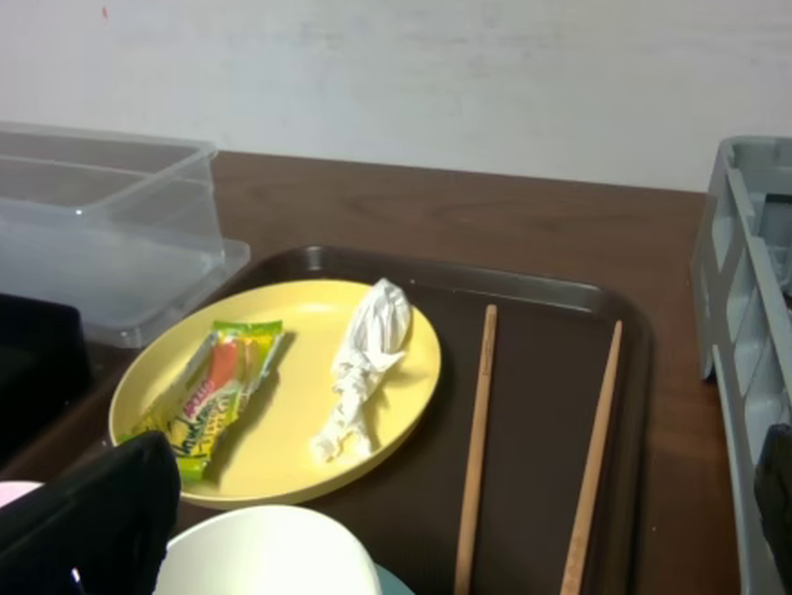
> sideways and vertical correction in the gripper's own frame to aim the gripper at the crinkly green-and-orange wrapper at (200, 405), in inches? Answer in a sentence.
The gripper should go 5.6 in to the left and 5.3 in down.
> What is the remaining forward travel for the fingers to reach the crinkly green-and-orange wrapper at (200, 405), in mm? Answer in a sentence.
The approach-axis offset between the TCP and the crinkly green-and-orange wrapper at (200, 405) is 191 mm.
